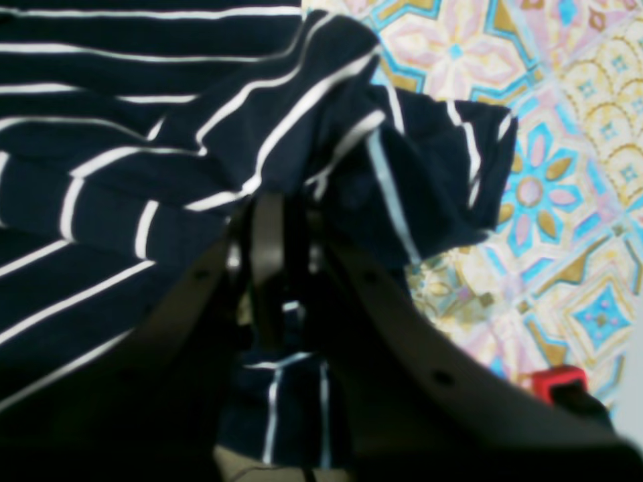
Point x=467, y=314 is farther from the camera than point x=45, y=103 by 2.9 inches.
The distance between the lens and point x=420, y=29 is 8.2 inches.
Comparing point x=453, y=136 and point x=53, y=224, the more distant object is point x=453, y=136.
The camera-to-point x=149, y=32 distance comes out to 6.2 inches.
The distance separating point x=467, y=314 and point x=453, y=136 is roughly 4.1 inches.
